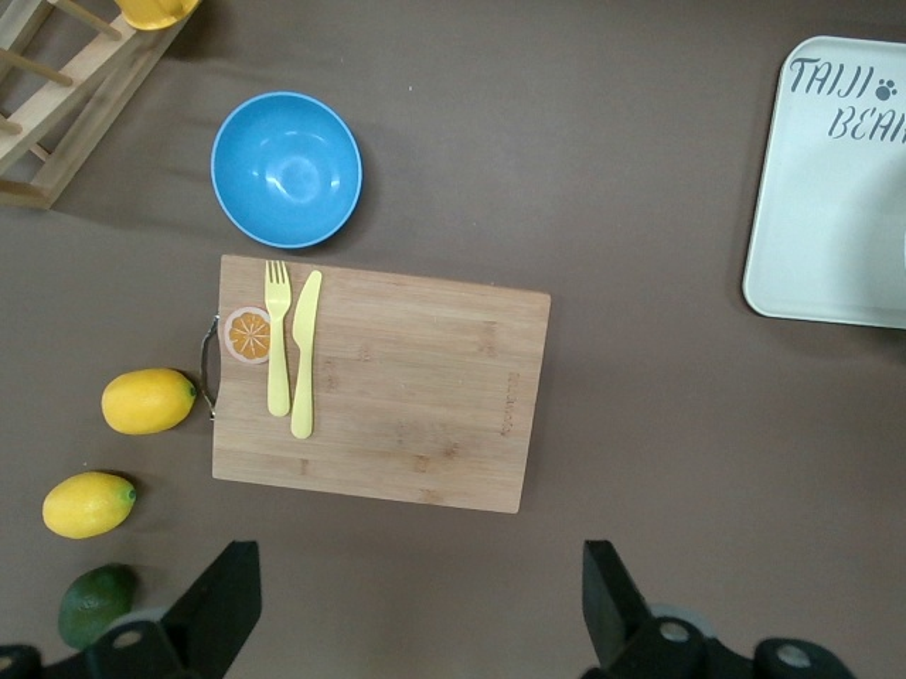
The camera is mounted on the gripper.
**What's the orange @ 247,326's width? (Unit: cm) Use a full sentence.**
The orange @ 247,326 is roughly 4.7 cm across.

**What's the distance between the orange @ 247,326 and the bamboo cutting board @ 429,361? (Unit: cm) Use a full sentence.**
In the real scene, the orange @ 247,326 and the bamboo cutting board @ 429,361 are separated by 18.7 cm, point to point.

